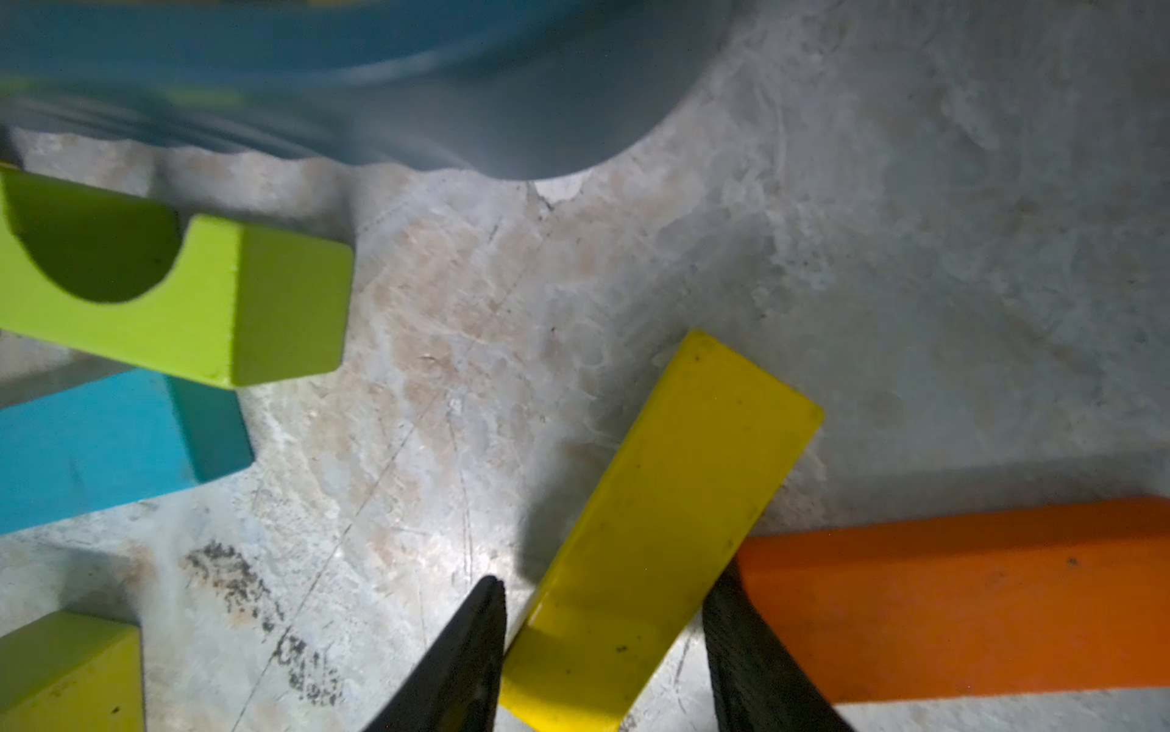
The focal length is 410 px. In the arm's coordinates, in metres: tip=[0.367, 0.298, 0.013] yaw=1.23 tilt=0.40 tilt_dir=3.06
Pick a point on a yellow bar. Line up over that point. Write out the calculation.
Yellow bar: at (671, 506)
Where the gripper would land: (593, 597)
Error right in the image ≈ 0.017 m
Error up in the image ≈ 0.024 m
Image right, in the arm's axes = (cos(yaw), sin(yaw)) = (cos(1.23), sin(1.23)) = (0.334, 0.942)
Image up, in the arm's axes = (-sin(yaw), cos(yaw)) = (-0.942, 0.334)
Move = error right · image right + error up · image up = 0.017 · (0.334, 0.942) + 0.024 · (-0.942, 0.334) = (-0.017, 0.024) m
Target = tip + move = (0.367, 0.298) + (-0.017, 0.024) = (0.350, 0.322) m
Distance to move = √((-0.017)² + 0.024²) = 0.029 m
Lined up already (within 0.02 m)? 0.029 ≥ 0.02, so no
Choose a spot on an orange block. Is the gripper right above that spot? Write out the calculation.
Orange block: at (949, 602)
Where the gripper would land: (593, 597)
Error right in the image ≈ 0.071 m
Error up in the image ≈ 0.008 m
Image right, in the arm's axes = (cos(yaw), sin(yaw)) = (cos(1.23), sin(1.23)) = (0.334, 0.942)
Image up, in the arm's axes = (-sin(yaw), cos(yaw)) = (-0.942, 0.334)
Move = error right · image right + error up · image up = 0.071 · (0.334, 0.942) + 0.008 · (-0.942, 0.334) = (0.016, 0.070) m
Target = tip + move = (0.367, 0.298) + (0.016, 0.070) = (0.383, 0.368) m
Distance to move = √(0.016² + 0.070²) = 0.072 m
Lined up (within 0.02 m)? 0.072 ≥ 0.02, so no
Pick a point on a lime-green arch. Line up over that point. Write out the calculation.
Lime-green arch: at (178, 297)
Where the gripper would land: (593, 597)
Error right in the image ≈ -0.076 m
Error up in the image ≈ 0.063 m
Image right, in the arm's axes = (cos(yaw), sin(yaw)) = (cos(1.23), sin(1.23)) = (0.334, 0.942)
Image up, in the arm's axes = (-sin(yaw), cos(yaw)) = (-0.942, 0.334)
Move = error right · image right + error up · image up = -0.076 · (0.334, 0.942) + 0.063 · (-0.942, 0.334) = (-0.085, -0.051) m
Target = tip + move = (0.367, 0.298) + (-0.085, -0.051) = (0.282, 0.247) m
Distance to move = √((-0.085)² + (-0.051)²) = 0.099 m
Lined up already (within 0.02 m)? 0.099 ≥ 0.02, so no
